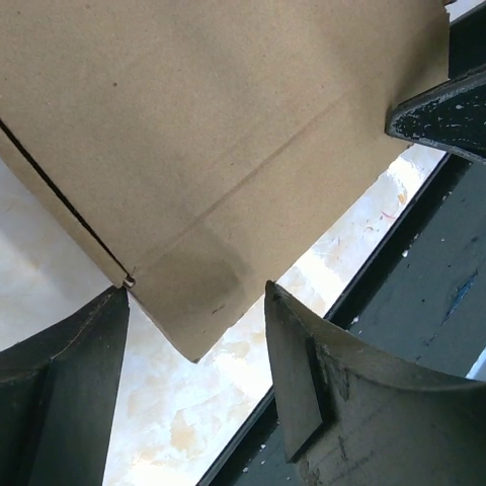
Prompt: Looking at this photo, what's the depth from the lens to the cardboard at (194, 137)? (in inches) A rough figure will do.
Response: Depth: 5 inches.

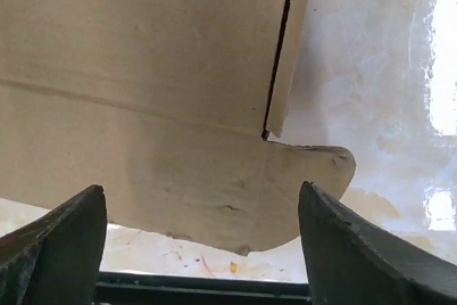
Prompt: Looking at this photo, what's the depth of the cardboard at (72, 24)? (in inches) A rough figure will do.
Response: Depth: 6 inches.

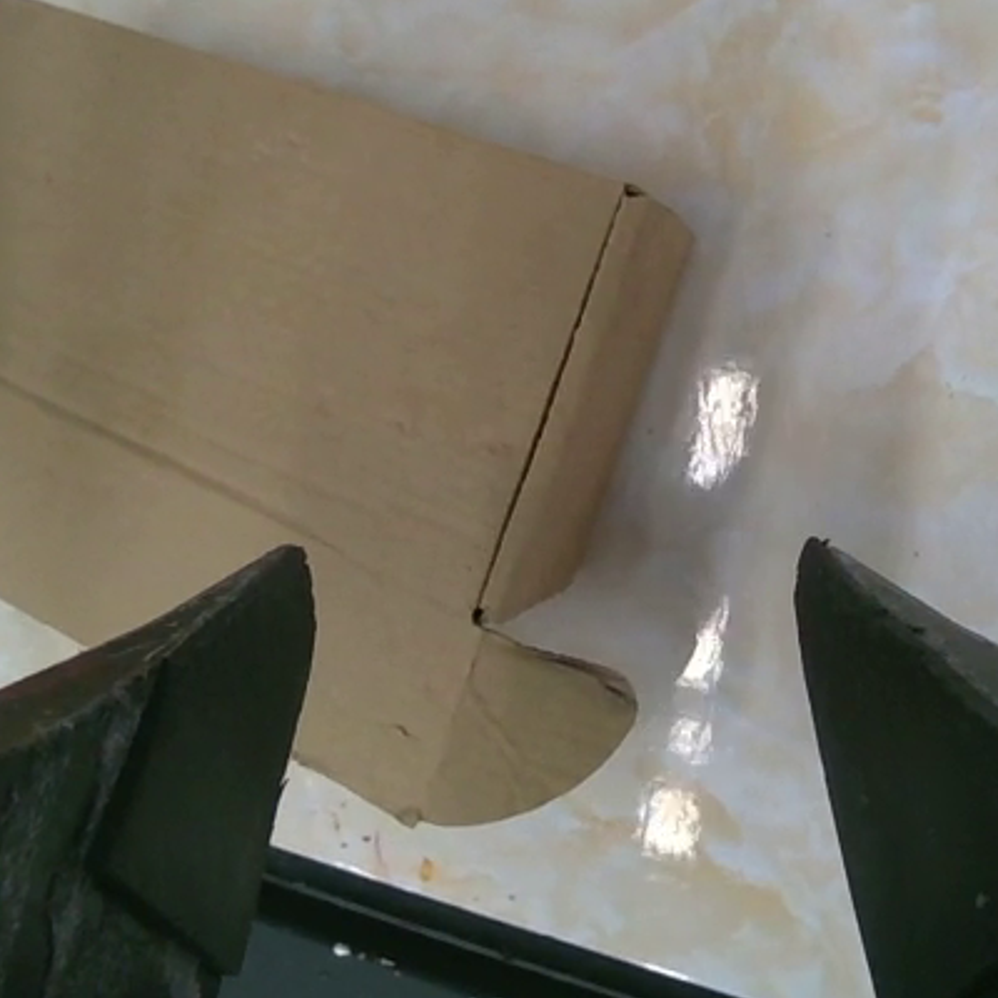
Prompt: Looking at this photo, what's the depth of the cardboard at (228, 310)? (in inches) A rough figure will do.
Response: Depth: 9 inches.

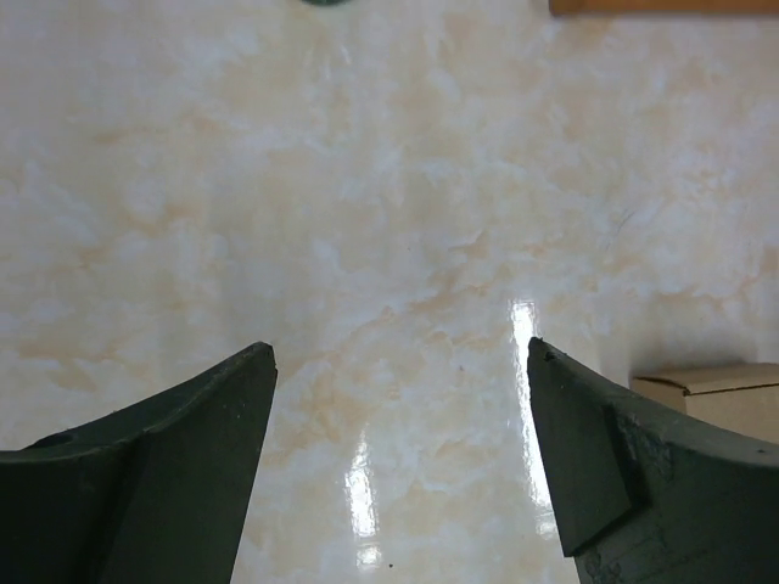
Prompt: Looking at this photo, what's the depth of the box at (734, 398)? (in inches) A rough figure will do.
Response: Depth: 11 inches.

